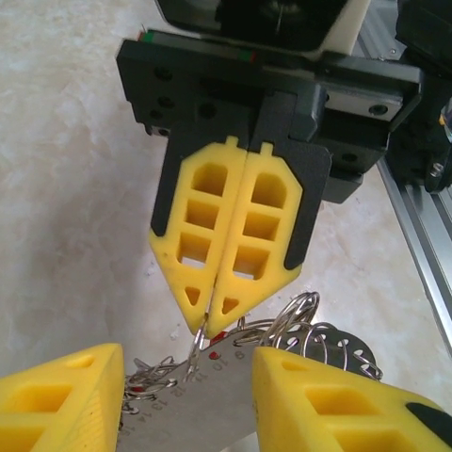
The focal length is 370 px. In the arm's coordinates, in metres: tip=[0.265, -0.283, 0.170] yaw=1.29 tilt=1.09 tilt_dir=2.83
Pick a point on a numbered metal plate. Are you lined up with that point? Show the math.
Numbered metal plate: pixel (201, 396)
Where the gripper would land if lowered vertically: (179, 408)
Error right in the image: about 0.008 m
Error up in the image: about 0.003 m
Image right, in the arm's axes = (cos(yaw), sin(yaw)) = (cos(1.29), sin(1.29)) = (0.277, 0.961)
Image up, in the arm's axes = (-sin(yaw), cos(yaw)) = (-0.961, 0.277)
Move = error right * image right + error up * image up = 0.008 * (0.277, 0.961) + 0.003 * (-0.961, 0.277) = (-0.001, 0.009) m
Target = tip + move = (0.265, -0.283) + (-0.001, 0.009) = (0.264, -0.274) m
Length of the move = sqrt((-0.001)^2 + 0.009^2) = 0.009 m
Lined up (within 0.02 m)? 0.009 < 0.02, so yes
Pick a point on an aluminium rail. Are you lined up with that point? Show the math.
Aluminium rail: pixel (442, 255)
Where the gripper would land if lowered vertically: (179, 408)
Error right in the image: about 0.223 m
Error up in the image: about 0.137 m
Image right, in the arm's axes = (cos(yaw), sin(yaw)) = (cos(1.29), sin(1.29)) = (0.277, 0.961)
Image up, in the arm's axes = (-sin(yaw), cos(yaw)) = (-0.961, 0.277)
Move = error right * image right + error up * image up = 0.223 * (0.277, 0.961) + 0.137 * (-0.961, 0.277) = (-0.070, 0.252) m
Target = tip + move = (0.265, -0.283) + (-0.070, 0.252) = (0.195, -0.031) m
Length of the move = sqrt((-0.070)^2 + 0.252^2) = 0.262 m
Lined up (within 0.02 m)? 0.262 >= 0.02, so no
